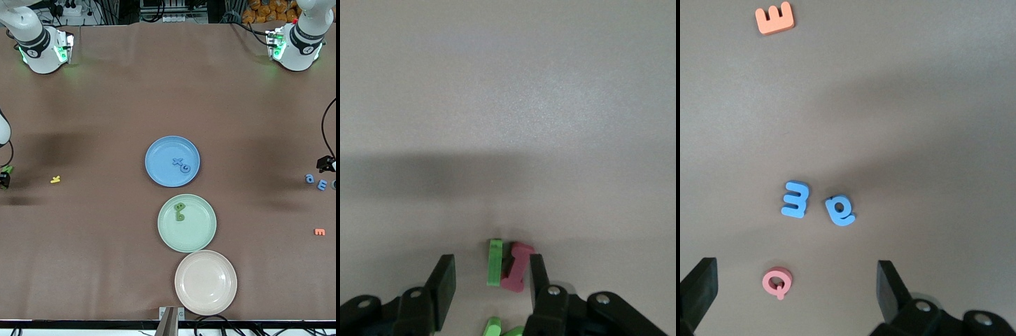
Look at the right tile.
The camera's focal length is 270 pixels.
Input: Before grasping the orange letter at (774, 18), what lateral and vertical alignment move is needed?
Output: Left 2.5 cm and up 18.9 cm
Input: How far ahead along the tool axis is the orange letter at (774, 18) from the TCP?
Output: 9.0 cm
